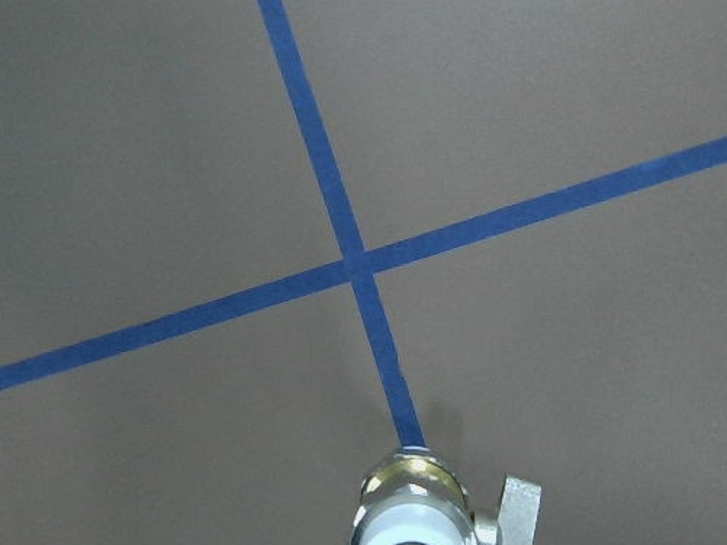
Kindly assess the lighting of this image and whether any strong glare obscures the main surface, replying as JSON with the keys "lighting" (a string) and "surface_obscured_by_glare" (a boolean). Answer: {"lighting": "somewhat dim", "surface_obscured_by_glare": false}
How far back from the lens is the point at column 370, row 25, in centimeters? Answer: 29.5 cm
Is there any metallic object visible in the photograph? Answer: Yes, there is.
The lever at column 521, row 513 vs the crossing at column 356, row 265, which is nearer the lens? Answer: The lever
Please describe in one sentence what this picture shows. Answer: The picture shows two strips of blue tape crossing on a plain greyish-brown surface, with a shiny metallic object, partly cut off, at the bottom edge.
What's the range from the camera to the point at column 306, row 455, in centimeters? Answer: 29.1 cm
